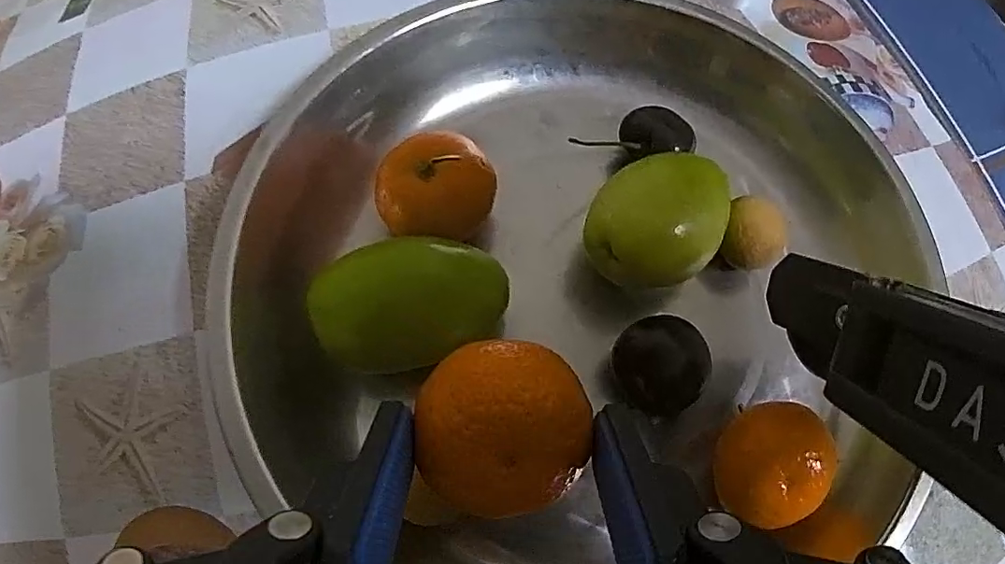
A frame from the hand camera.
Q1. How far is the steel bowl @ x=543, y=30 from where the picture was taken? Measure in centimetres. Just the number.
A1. 20.6

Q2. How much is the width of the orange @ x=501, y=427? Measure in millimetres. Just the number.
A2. 37

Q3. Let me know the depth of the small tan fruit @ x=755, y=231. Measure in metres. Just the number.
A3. 0.173

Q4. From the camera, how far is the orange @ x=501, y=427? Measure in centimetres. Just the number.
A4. 10.9

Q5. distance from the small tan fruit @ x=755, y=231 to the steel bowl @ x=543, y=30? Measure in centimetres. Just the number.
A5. 10.8

